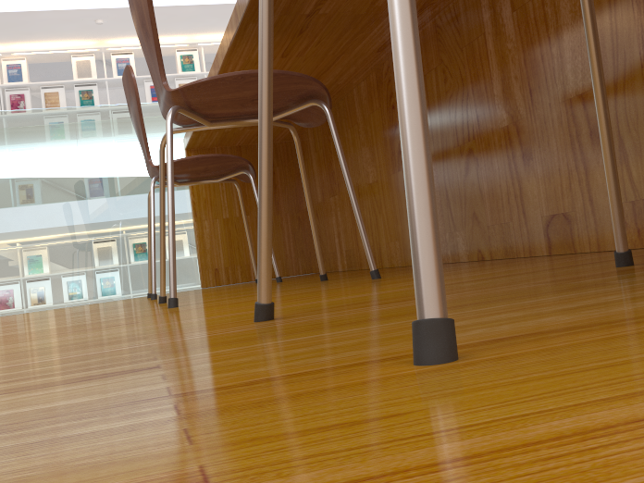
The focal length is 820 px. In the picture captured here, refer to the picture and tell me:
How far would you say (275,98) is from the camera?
5.05 feet

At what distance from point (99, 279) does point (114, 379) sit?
2.91m

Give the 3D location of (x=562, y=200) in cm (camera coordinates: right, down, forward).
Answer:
(42, -7, 140)

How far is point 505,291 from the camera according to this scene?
2.19 feet

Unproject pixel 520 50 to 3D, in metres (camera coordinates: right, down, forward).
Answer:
(0.36, -0.35, 1.48)

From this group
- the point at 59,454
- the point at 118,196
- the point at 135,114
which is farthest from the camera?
the point at 118,196

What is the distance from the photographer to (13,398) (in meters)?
0.39

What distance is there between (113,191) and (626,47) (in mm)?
2440

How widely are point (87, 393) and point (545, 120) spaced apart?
1.20m

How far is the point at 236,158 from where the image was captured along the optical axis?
8.02 ft

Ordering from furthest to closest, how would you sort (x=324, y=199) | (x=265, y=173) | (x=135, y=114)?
(x=324, y=199), (x=135, y=114), (x=265, y=173)

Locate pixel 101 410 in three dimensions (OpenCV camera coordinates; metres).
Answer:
(-0.08, 0.06, 0.31)

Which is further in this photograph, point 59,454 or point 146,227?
point 146,227

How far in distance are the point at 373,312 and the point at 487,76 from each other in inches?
43.3

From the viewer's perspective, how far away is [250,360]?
0.41 m

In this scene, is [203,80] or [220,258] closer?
[203,80]

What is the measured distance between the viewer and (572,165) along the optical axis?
1356 mm

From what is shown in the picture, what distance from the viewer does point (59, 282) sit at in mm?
3177

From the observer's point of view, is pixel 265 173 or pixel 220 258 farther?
pixel 220 258

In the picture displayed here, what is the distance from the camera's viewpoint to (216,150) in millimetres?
3320

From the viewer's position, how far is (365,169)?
249 centimetres

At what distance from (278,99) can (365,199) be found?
102 cm

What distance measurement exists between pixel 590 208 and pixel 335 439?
3.94ft
